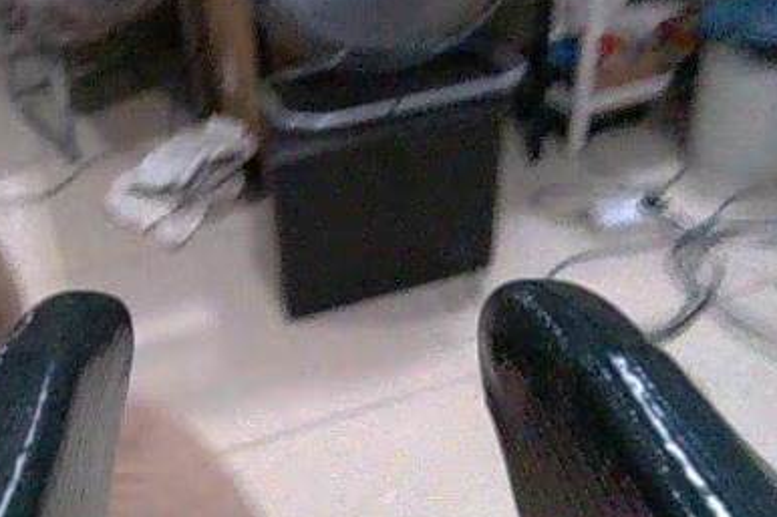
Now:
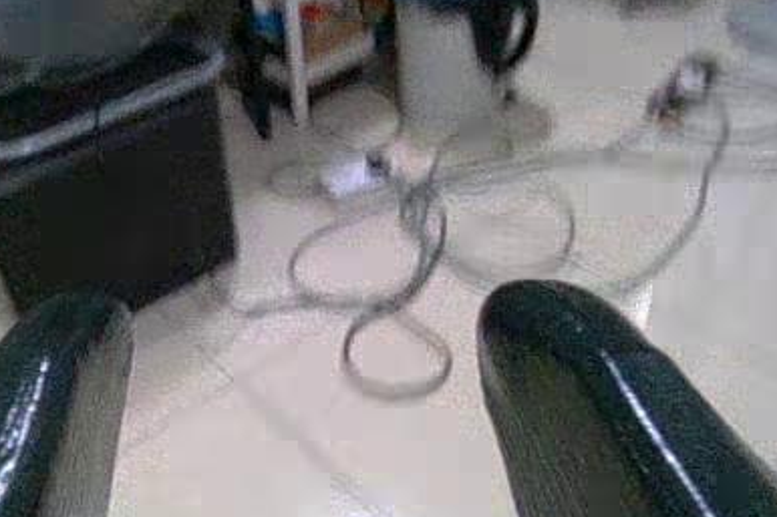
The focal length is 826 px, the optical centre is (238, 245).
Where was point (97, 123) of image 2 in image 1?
[393, 111]
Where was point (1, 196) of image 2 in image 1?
[292, 162]
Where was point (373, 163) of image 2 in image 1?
[648, 202]
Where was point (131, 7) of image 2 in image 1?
[446, 9]
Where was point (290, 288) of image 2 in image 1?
hidden
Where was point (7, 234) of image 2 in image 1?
[293, 197]
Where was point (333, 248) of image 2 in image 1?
[592, 276]
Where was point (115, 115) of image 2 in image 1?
[412, 106]
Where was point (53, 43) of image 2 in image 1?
[368, 32]
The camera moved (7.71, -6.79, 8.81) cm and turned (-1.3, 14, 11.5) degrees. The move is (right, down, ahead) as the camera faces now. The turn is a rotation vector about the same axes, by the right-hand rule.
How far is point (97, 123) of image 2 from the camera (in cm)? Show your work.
Match in image 1: (393, 111)
Lens distortion: small
Without the rotation = (393, 111) rotated by (1.3, -14, -11.5) degrees = (159, 86)
Disparity in x = 159 - 97 = 62 px
Pixels from centre = 159 - 238 = -79 px
Depth = (focal length * move right - pixels from centre * move ahead) / disparity = (826 * 7.71 - (-79) * 8.81) / 62 = (6368.46 - (-695.99)) / 62 = 7064.45 / 62 = 113.9 cm
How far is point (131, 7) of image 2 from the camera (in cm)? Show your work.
Match in image 1: (446, 9)
Lens distortion: small
Without the rotation = (446, 9) rotated by (1.3, -14, -11.5) degrees = (190, -22)
Disparity in x = 190 - 131 = 59 px
Pixels from centre = 190 - 238 = -48 px
Depth = (focal length * move right - pixels from centre * move ahead) / disparity = (826 * 7.71 - (-48) * 8.81) / 59 = (6368.46 - (-422.88)) / 59 = 6791.34 / 59 = 115.1 cm
